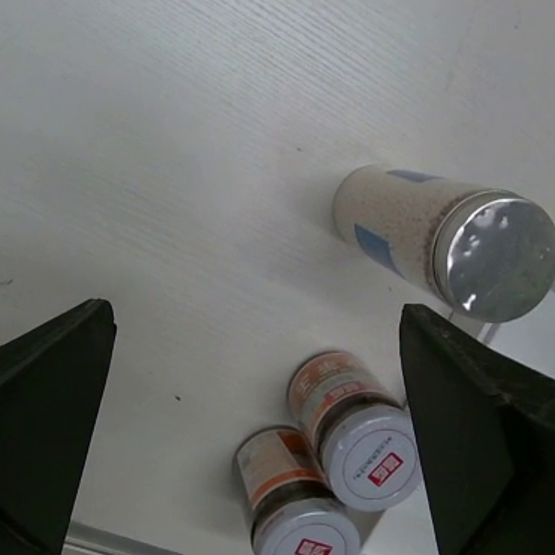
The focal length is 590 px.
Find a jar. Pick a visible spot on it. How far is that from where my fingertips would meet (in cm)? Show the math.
Where the fingertips would meet: pixel (253, 315), depth ≈ 14.9 cm
Jar: pixel (356, 427), depth ≈ 32.3 cm
Ahead = object depth − fingertip depth = 32.3 − 14.9 = 17.4 cm
Right of the fingertips ≈ 5.1 cm
Down from the fingertips ≈ 8.1 cm
Straight-line distance = √(ahead² + right² + down²) = √(17.4² + 5.1² + 8.1²) = 19.9 cm
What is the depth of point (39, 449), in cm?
10.5
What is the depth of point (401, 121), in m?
0.387
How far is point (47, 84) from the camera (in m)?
0.335
